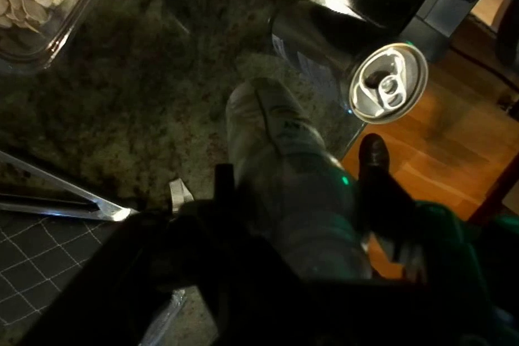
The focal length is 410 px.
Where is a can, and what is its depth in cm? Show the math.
Location: (366, 68)
Opposite edges: (324, 95), (368, 22)
Span in pixels = √((368 - 324)² + (95 - 22)²) = 85 px
Real span ≈ 5.8 cm
Depth = focal length · real span / span in pixels = 410 · 5.8 / 85 = 28.0 cm
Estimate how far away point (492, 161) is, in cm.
160.5
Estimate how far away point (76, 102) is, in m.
0.38
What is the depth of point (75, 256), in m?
0.42
